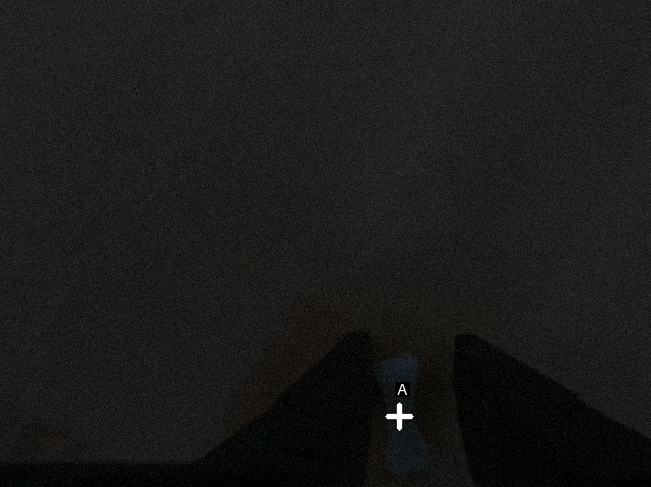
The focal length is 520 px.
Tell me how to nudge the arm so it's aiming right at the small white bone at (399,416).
Left: 0.4 cm and down: 0.5 cm.
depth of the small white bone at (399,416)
9.8 cm.
